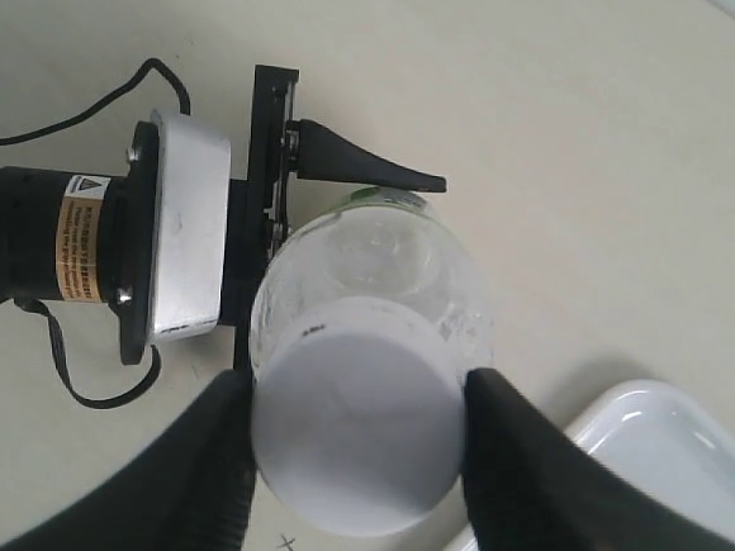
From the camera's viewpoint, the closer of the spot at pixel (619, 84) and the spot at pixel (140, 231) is the spot at pixel (140, 231).
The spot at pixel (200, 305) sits 203 mm from the camera.
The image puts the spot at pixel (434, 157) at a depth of 345 mm.
